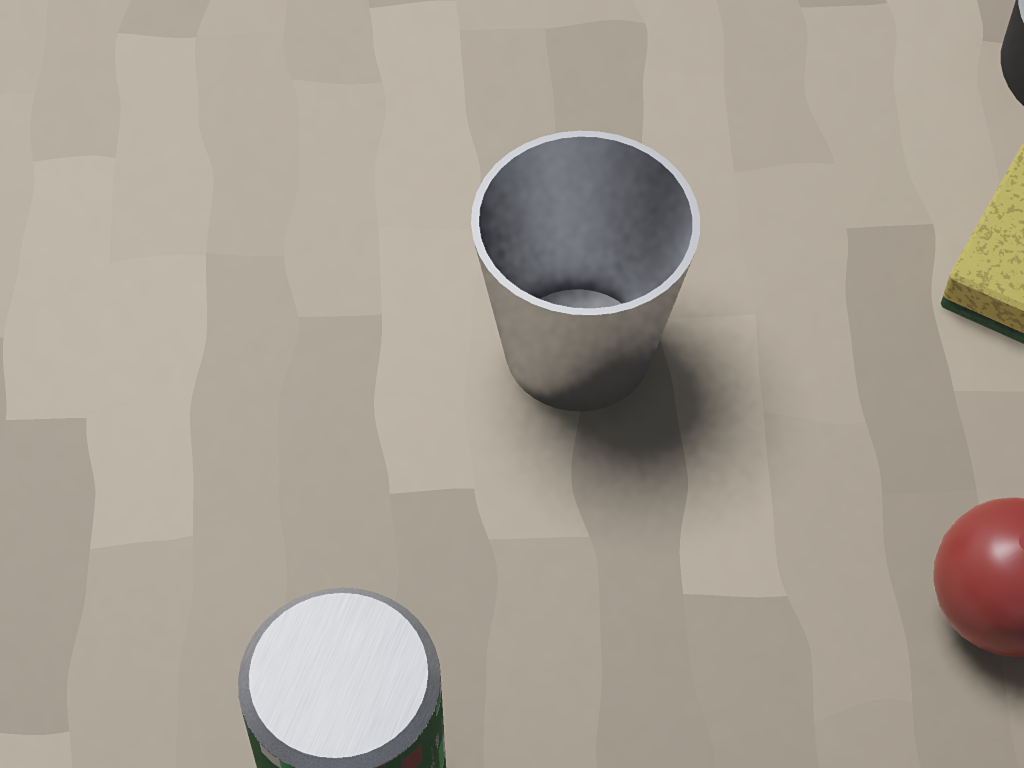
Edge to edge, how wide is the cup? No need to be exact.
85 mm.
